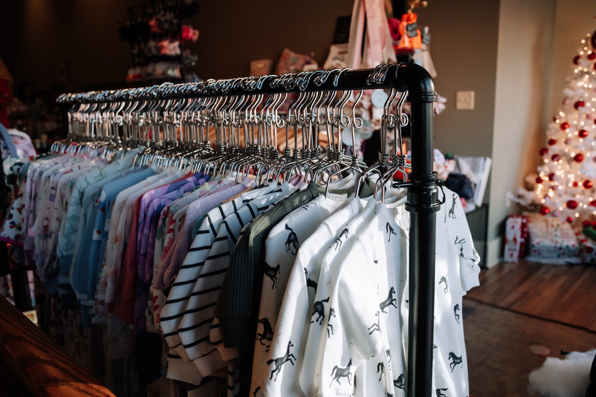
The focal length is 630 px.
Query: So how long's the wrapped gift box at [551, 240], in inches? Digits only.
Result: 21.5
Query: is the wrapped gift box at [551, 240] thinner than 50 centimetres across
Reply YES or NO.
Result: YES
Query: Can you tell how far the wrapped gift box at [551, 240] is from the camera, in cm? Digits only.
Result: 463.8
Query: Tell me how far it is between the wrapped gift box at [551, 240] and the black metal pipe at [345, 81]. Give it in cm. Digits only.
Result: 375.2
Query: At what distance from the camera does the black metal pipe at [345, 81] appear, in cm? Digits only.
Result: 137.2
